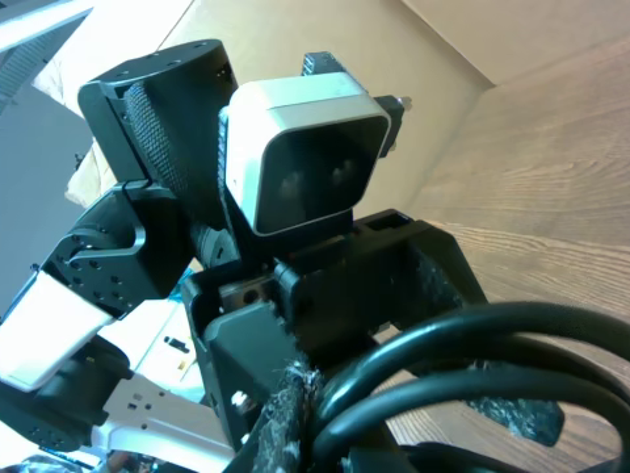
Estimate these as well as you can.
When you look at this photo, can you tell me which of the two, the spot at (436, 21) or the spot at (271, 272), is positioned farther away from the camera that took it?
the spot at (436, 21)
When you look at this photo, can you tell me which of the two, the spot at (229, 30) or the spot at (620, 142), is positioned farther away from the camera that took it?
the spot at (229, 30)
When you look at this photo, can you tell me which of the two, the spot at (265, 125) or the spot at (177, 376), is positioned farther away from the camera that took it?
the spot at (177, 376)
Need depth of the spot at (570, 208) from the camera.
54.1cm
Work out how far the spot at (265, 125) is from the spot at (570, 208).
55.2cm
